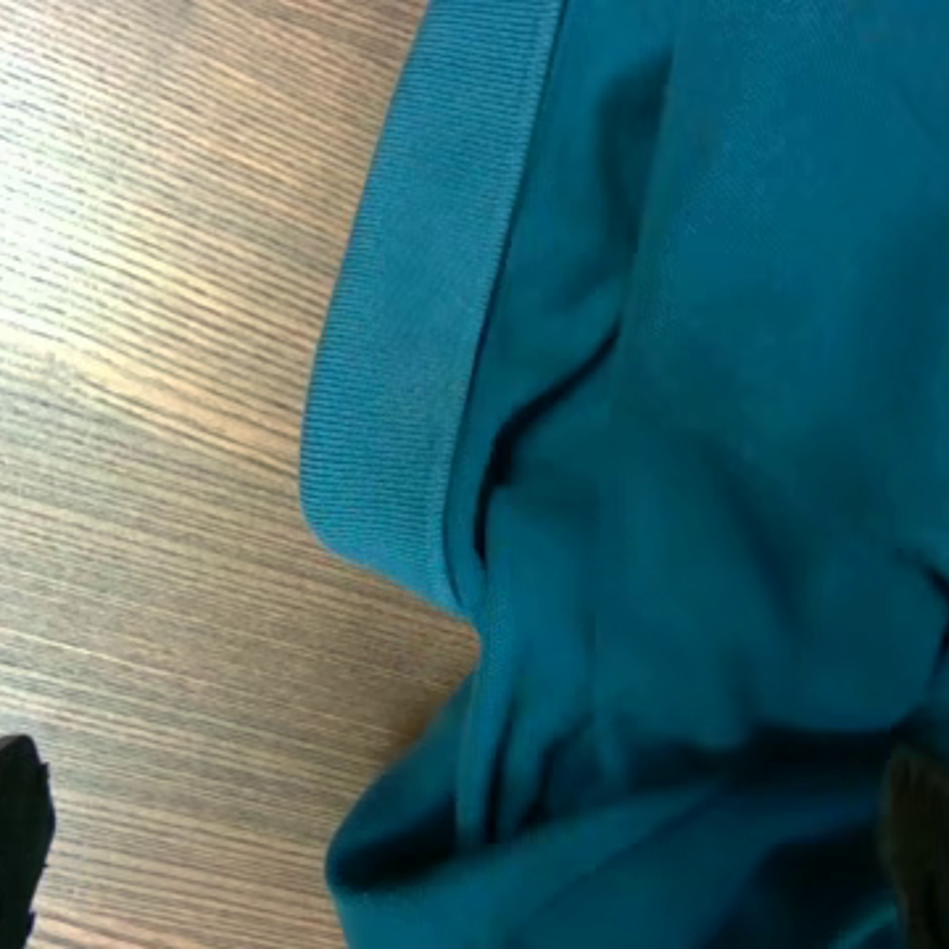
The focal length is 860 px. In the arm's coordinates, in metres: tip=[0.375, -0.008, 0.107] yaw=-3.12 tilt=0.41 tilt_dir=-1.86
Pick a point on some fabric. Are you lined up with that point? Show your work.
Fabric: at (813, 409)
Spot straight below the gripper: (410, 601)
Error right in the image ≈ 0.080 m
Error up in the image ≈ 0.042 m
Image right, in the arm's axes = (cos(yaw), sin(yaw)) = (cos(-3.12), sin(-3.12)) = (-1.000, -0.022)
Image up, in the arm's axes = (-sin(yaw), cos(yaw)) = (0.022, -1.000)
Move = error right × image right + error up × image up = 0.080 × (-1.000, -0.022) + 0.042 × (0.022, -1.000) = (-0.079, -0.044) m
New position = tip + move = (0.375, -0.008) + (-0.079, -0.044) = (0.296, -0.052) m
Length of the move = √((-0.079)² + (-0.044)²) = 0.090 m
Lined up (within 0.02 m)? 0.090 ≥ 0.02, so no
